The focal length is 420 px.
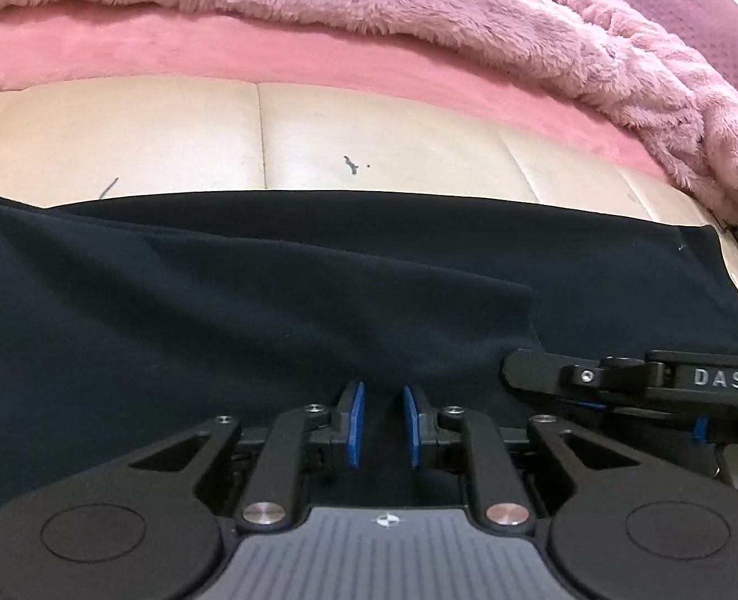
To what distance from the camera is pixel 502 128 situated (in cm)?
33.8

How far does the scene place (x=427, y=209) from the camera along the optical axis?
0.718 ft

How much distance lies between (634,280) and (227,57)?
351mm

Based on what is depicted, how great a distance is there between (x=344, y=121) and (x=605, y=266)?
8.29 inches

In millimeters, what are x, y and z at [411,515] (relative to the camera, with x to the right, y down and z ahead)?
(7, 35, 60)

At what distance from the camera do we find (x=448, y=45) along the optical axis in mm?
331

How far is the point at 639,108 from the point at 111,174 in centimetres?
60.9

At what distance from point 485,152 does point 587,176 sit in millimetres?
133

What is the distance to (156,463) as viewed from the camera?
0.248 feet

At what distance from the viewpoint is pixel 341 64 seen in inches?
11.51

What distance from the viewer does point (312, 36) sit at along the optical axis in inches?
11.26

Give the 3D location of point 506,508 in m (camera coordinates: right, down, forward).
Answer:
(0.023, 0.035, 0.060)

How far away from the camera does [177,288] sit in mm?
145

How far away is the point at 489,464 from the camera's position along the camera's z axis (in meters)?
0.075

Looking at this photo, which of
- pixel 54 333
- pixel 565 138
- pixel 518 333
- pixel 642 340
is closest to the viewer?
pixel 54 333

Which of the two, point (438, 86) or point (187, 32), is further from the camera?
point (438, 86)

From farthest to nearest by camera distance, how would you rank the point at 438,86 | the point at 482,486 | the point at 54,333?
the point at 438,86 > the point at 54,333 > the point at 482,486

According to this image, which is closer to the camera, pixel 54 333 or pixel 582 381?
pixel 54 333

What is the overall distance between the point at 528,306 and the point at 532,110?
0.925 feet

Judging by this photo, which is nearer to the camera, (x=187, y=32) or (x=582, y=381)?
(x=582, y=381)

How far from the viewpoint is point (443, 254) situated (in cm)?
21.3

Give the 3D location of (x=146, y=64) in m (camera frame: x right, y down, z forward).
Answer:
(-0.162, -0.169, 0.230)

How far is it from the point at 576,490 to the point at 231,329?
0.126 metres
